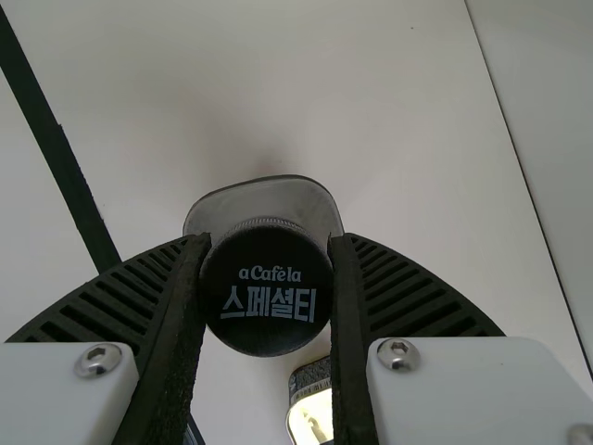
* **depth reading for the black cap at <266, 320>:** 3.8 inches.
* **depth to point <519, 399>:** 2.1 inches.
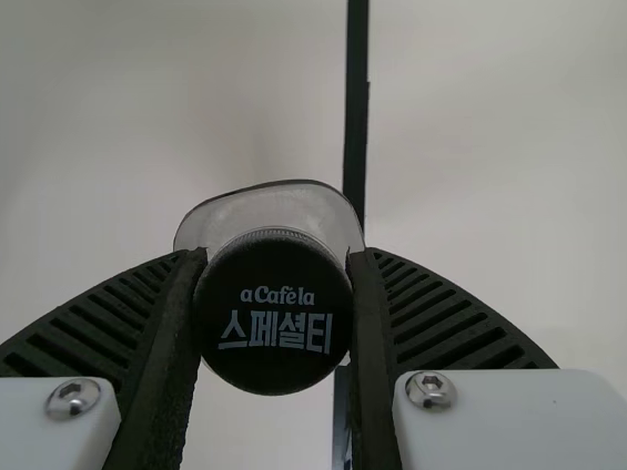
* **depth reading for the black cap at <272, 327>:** 3.9 inches.
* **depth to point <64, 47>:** 13.4 inches.
